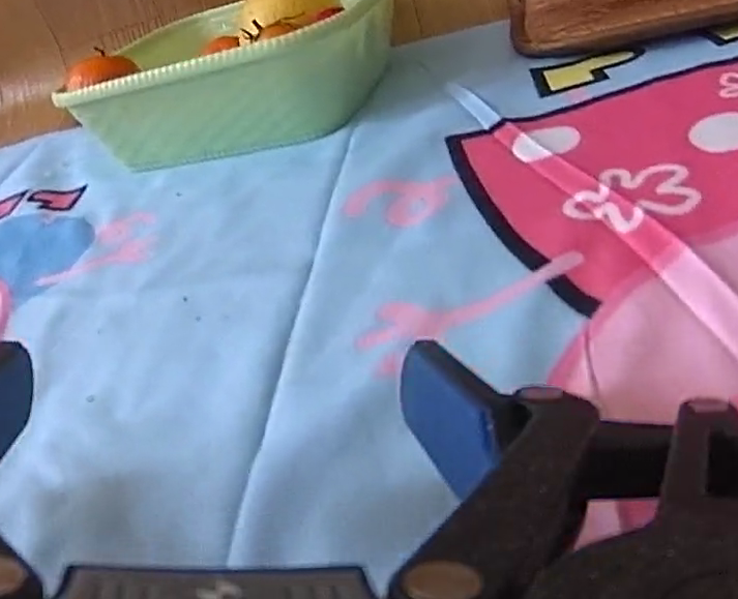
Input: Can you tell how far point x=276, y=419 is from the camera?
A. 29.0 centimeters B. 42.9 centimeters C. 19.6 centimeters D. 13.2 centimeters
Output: C
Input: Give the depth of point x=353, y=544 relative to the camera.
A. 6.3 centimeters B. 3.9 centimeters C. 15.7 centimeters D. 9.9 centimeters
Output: C
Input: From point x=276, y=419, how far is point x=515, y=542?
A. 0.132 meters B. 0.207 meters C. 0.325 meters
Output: A
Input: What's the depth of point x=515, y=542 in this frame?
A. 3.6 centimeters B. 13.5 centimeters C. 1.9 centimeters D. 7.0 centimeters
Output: D
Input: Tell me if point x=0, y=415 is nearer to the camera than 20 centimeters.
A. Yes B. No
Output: A
